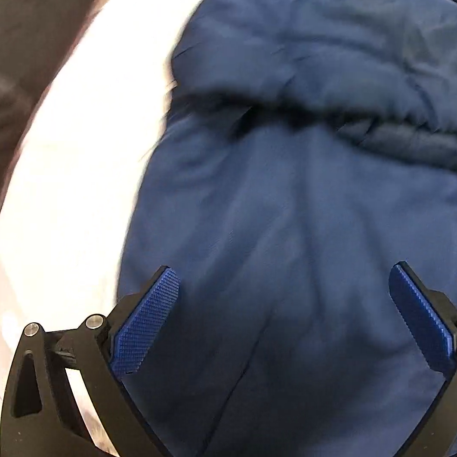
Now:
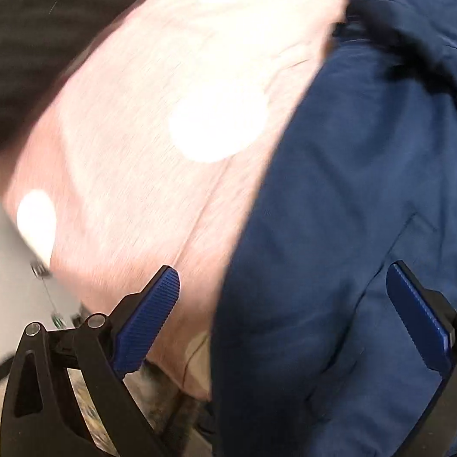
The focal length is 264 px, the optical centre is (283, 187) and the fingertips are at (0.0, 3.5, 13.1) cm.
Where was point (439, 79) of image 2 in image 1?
[296, 112]
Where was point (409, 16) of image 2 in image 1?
[227, 51]
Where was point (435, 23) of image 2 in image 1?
[286, 33]
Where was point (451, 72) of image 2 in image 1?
[301, 99]
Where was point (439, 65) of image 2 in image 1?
[281, 98]
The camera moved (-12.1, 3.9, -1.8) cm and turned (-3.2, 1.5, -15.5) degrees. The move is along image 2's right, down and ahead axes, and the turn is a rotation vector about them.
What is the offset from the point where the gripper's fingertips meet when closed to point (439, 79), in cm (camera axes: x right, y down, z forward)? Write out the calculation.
In image 1: (296, 112)
Lens distortion: too large to triangulate
Estimated depth ≈ 19.3 cm
Right of the camera ≈ 14.1 cm
Down from the camera ≈ -9.8 cm
Offset = (right, down, depth) - fingertips = (14.1, -9.8, 19.3) - (0.0, 3.5, 13.1) = (14.1, -13.3, 6.2) cm
If I closed now, would that point be between the fingertips? no
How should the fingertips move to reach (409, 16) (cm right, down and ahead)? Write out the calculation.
In image 1: (227, 51)
Lens distortion: too large to triangulate
Estimated depth ≈ 16.7 cm
Right of the camera ≈ 10.5 cm
Down from the camera ≈ -14.3 cm
Offset = (right, down, depth) - fingertips = (10.5, -14.3, 16.7) - (0.0, 3.5, 13.1) = (10.5, -17.8, 3.6) cm
If I closed now, would that point be between the fingertips? no
